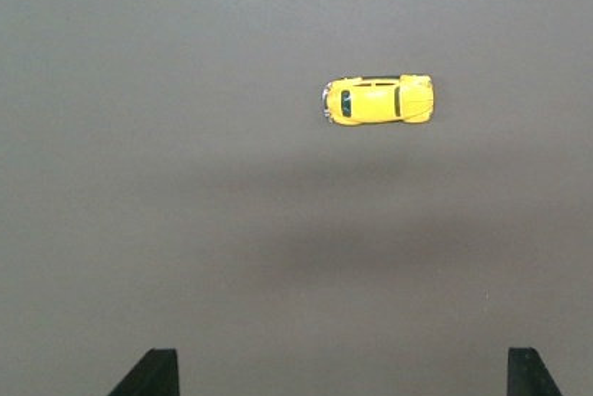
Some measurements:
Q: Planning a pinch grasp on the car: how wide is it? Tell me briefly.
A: I'd estimate 45 mm.
